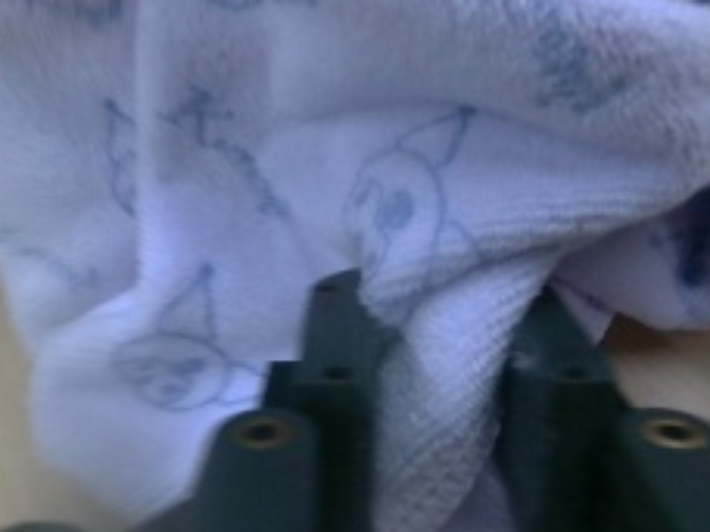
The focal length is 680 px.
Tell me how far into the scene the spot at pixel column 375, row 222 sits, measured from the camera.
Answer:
3.8 inches
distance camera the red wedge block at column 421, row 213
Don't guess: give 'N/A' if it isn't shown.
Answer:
N/A
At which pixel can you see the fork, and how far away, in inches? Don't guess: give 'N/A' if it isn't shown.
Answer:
N/A
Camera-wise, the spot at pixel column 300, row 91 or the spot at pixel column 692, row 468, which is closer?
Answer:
the spot at pixel column 692, row 468
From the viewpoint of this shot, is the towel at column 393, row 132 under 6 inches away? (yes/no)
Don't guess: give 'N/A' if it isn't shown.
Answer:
yes
